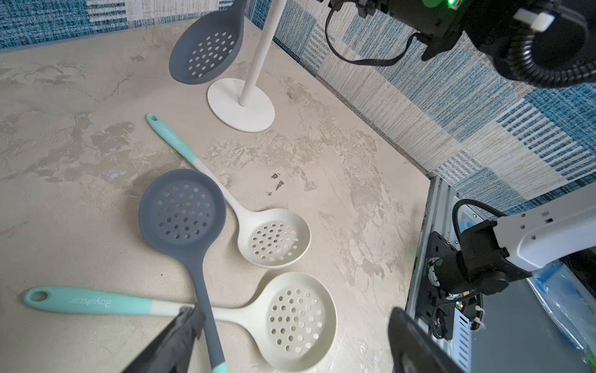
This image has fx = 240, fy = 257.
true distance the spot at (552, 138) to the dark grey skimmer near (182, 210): 742 millimetres
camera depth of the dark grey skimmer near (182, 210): 313 millimetres
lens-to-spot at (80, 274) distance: 257 millimetres
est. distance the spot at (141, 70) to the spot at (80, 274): 335 millimetres
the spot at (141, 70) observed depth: 427 millimetres
